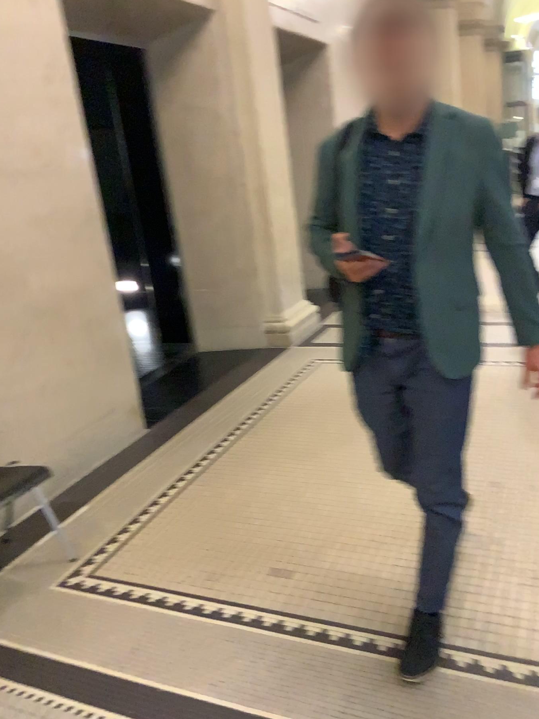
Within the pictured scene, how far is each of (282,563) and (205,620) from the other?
396 mm

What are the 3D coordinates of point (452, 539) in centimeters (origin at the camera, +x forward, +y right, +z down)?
(195, 56, 55)

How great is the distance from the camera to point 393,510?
2.76m

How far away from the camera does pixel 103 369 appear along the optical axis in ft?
12.2

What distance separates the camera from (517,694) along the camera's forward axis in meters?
1.78

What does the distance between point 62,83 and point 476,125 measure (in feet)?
8.13

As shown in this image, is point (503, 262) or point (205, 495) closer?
point (503, 262)

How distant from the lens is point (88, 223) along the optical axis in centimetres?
356

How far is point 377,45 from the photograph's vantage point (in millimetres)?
1583

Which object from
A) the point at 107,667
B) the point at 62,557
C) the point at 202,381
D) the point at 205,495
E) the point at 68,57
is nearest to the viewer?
the point at 107,667

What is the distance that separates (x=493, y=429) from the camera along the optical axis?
3281 mm

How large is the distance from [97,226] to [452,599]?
269 centimetres

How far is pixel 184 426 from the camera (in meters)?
4.02

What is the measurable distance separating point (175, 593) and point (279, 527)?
0.55m

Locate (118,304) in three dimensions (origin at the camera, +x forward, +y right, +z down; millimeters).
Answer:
(3942, -938, -344)

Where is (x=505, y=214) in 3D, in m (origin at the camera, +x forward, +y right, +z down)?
(1.77, 0.67, -0.41)

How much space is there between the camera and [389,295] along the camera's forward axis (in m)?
1.84

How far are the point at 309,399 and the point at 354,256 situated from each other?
2.50 m

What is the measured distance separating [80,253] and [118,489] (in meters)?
1.30

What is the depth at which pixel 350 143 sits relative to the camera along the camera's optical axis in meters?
1.81

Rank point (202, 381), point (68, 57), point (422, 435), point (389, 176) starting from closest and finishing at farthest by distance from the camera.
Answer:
1. point (389, 176)
2. point (422, 435)
3. point (68, 57)
4. point (202, 381)

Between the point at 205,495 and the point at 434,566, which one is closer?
the point at 434,566

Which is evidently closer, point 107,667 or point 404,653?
point 404,653
